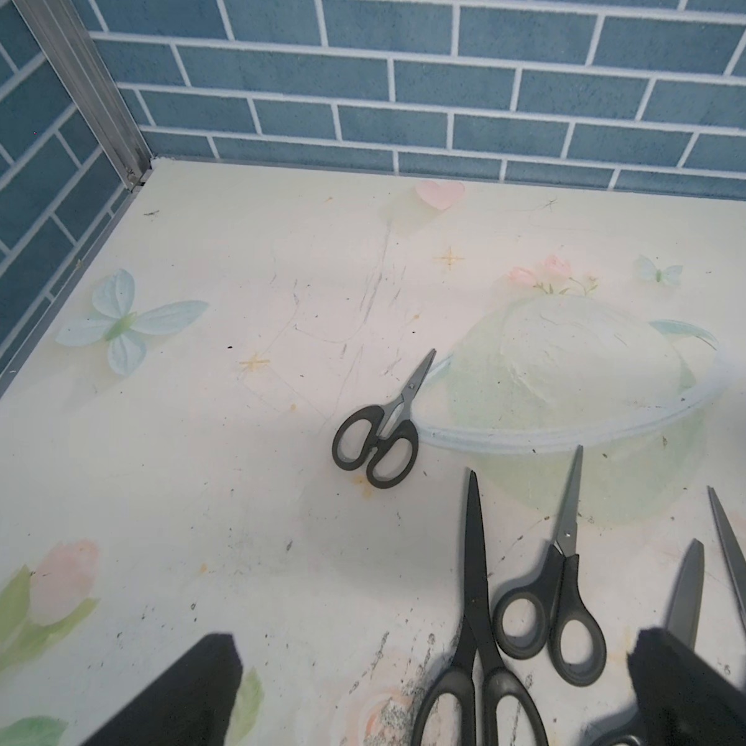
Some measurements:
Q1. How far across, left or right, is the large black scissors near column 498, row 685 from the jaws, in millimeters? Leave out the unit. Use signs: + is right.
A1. 35

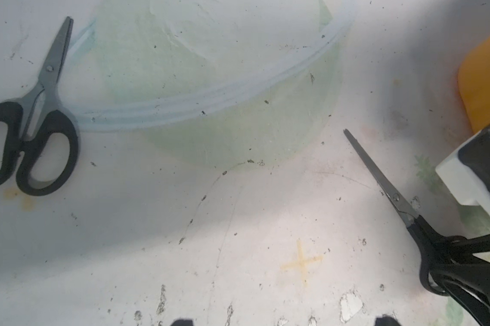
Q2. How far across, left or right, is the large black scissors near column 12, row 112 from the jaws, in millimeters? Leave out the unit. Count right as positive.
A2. -169

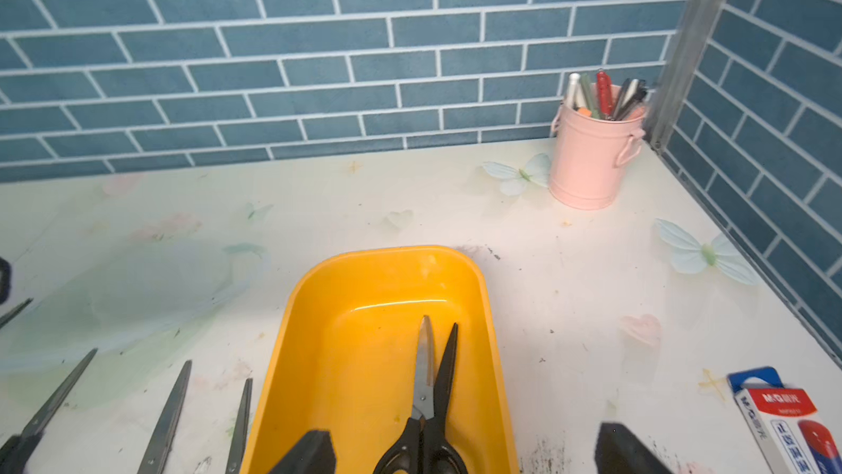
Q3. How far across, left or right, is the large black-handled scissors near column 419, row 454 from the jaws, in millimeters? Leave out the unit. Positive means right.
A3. -26

